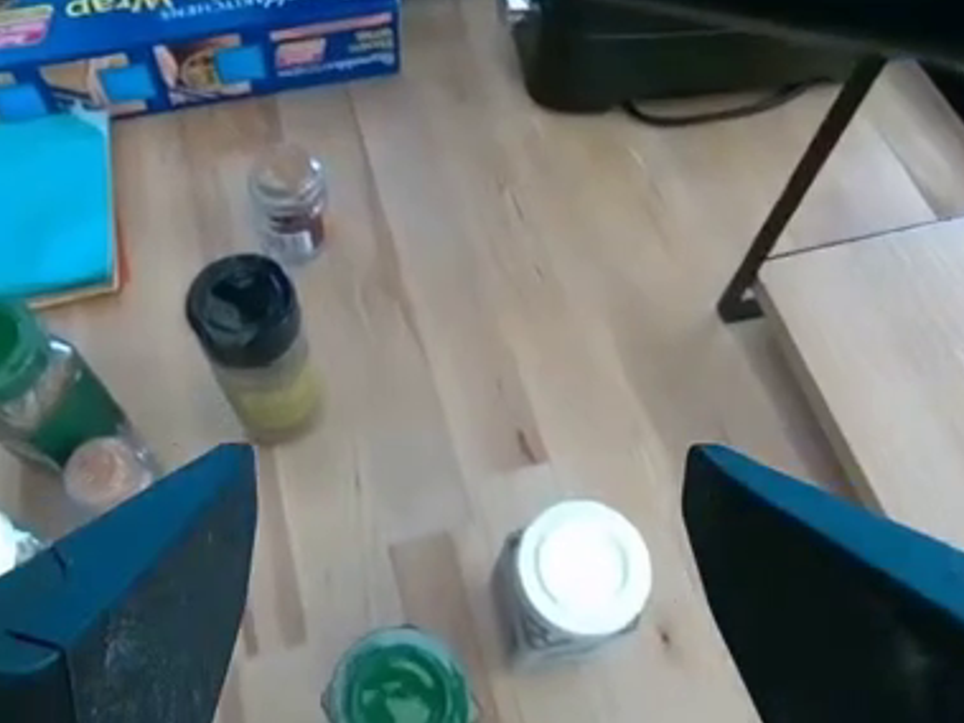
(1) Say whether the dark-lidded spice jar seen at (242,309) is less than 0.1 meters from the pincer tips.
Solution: Nope.
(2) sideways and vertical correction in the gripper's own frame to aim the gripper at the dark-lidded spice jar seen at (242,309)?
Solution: Left by 0.072 meters, then down by 0.048 meters.
